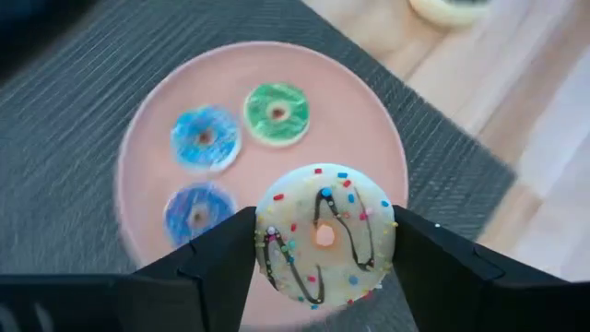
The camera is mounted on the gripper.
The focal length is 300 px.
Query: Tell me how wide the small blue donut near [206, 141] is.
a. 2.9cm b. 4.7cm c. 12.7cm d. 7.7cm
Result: b. 4.7cm
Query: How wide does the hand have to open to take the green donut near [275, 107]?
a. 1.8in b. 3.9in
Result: a. 1.8in
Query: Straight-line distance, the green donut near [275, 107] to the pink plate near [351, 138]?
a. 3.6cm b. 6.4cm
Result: b. 6.4cm
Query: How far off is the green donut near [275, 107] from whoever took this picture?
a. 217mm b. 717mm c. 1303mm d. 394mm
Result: a. 217mm
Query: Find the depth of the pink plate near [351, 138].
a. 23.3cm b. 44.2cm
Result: a. 23.3cm
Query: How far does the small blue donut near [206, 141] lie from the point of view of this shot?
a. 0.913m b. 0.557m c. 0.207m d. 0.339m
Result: c. 0.207m
